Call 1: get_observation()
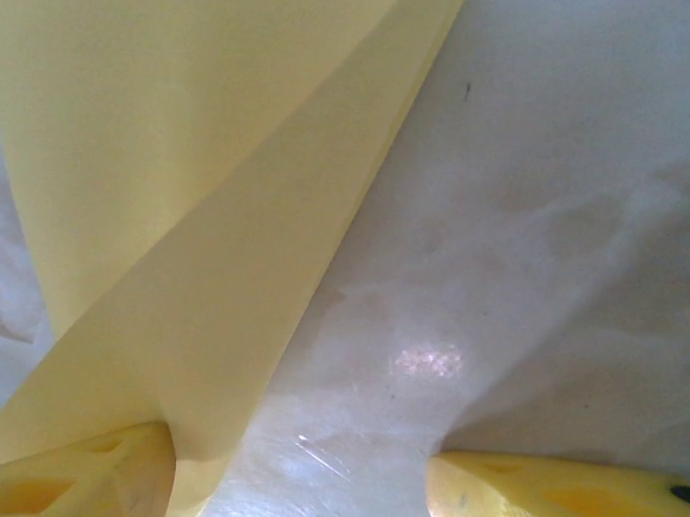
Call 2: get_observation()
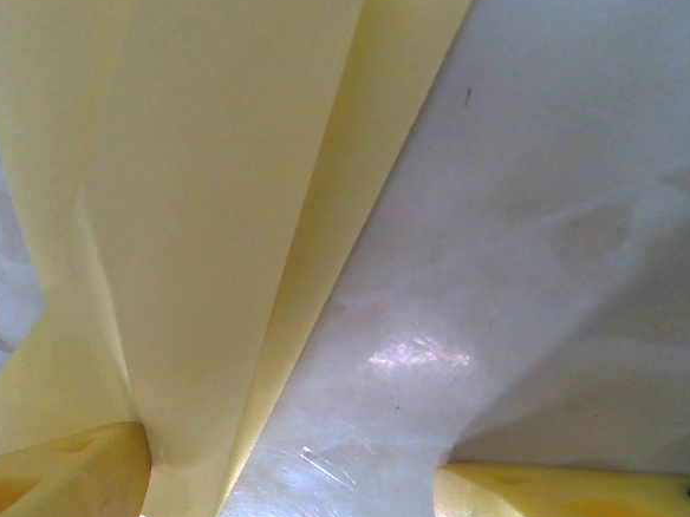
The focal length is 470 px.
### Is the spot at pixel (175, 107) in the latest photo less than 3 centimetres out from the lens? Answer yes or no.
no

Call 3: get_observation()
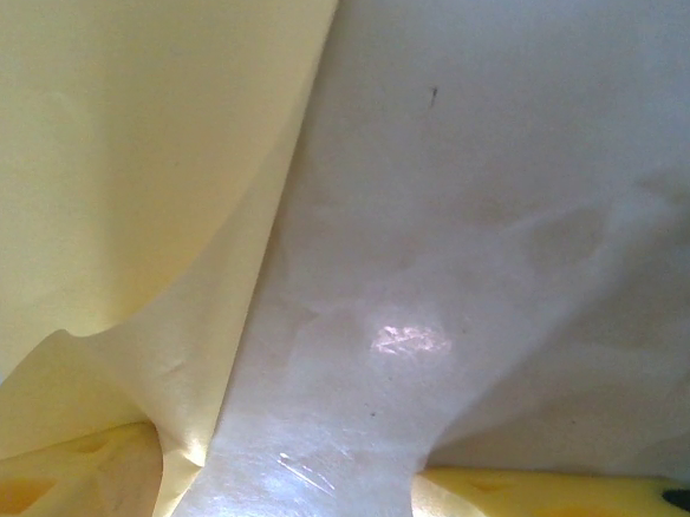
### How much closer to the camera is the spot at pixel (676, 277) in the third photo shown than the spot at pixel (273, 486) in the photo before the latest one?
4.7 centimetres

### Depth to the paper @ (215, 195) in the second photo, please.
approx. 6.9 centimetres

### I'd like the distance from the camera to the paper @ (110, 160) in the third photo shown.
approx. 6.7 centimetres

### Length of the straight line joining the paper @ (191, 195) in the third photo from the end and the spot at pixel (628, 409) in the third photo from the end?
approx. 7.3 centimetres

